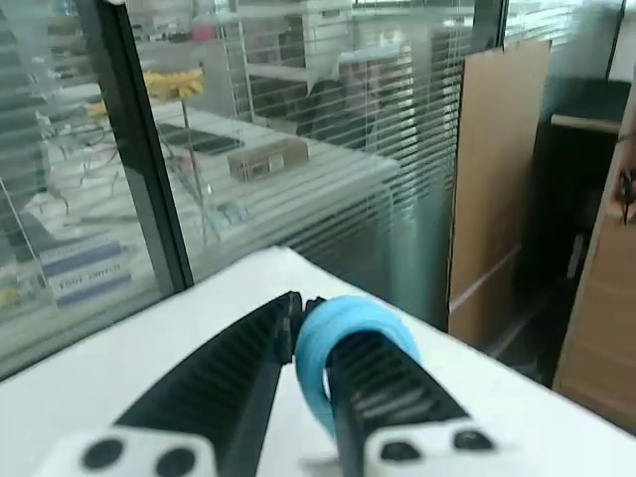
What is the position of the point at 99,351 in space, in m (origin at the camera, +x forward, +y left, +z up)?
(0.627, 0.318, -0.157)

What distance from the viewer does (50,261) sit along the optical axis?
640 mm

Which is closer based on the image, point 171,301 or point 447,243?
point 171,301

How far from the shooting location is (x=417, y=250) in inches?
51.55

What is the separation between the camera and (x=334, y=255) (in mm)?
1059

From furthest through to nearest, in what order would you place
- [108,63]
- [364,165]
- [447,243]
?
[447,243], [364,165], [108,63]

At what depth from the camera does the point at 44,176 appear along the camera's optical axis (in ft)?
1.977

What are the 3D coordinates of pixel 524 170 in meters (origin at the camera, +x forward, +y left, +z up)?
(1.602, -0.699, 0.244)

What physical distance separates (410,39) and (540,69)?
0.666 meters

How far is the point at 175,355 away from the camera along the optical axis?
24.15 inches

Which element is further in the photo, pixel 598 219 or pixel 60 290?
pixel 598 219

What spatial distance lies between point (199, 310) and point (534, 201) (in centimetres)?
147.6

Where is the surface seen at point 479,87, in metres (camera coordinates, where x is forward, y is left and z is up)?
(1.239, -0.418, 0.416)

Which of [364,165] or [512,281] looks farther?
[512,281]

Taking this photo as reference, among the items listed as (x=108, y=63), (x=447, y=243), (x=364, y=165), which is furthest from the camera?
(x=447, y=243)

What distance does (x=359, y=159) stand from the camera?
102.9 cm

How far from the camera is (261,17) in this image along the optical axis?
750 mm

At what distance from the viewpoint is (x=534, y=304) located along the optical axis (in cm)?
199.7

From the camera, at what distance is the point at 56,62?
56.9 centimetres

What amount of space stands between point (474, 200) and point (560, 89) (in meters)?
0.649

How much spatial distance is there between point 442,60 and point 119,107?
0.809 meters

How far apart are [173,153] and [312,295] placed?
317 millimetres

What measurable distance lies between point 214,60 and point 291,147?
0.225 m
